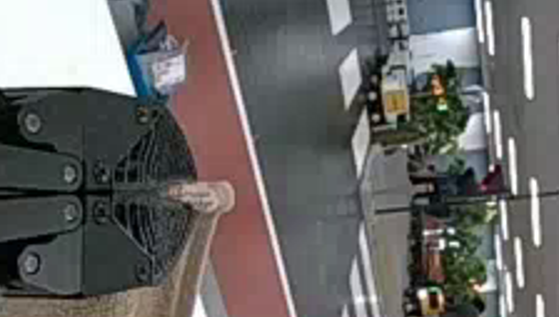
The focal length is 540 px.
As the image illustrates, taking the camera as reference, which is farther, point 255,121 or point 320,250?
point 320,250

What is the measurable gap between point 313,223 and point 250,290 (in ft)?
5.222

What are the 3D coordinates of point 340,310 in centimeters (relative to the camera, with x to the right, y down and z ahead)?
(58.0, 143.6, 500.4)

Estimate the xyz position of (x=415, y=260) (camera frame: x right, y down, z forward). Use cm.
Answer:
(291.3, 219.2, 1119.7)

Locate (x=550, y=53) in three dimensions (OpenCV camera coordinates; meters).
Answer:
(3.563, -1.405, 6.718)

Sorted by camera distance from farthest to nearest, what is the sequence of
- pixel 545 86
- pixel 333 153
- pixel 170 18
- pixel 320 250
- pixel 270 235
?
pixel 545 86, pixel 333 153, pixel 320 250, pixel 270 235, pixel 170 18

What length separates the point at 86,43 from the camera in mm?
490

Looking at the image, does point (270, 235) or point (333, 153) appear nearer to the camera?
point (270, 235)

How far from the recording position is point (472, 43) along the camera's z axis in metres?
11.581

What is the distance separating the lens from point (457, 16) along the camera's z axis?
464.32 inches

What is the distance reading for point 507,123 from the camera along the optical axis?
10.587 meters

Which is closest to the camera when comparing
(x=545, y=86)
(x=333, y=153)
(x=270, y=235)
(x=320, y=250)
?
(x=270, y=235)

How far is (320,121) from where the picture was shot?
5.362m

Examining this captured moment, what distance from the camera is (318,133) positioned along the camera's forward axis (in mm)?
5204

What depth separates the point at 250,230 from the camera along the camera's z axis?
3.159 meters

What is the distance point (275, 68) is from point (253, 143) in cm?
93.4

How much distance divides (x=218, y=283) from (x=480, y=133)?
968.9cm

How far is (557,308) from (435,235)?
422.7 cm

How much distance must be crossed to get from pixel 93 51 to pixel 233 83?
2.763 metres

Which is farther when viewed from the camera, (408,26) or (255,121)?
(408,26)

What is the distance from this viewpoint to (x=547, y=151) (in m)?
7.560

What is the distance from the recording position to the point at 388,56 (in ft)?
39.680

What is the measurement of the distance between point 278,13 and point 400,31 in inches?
332.52
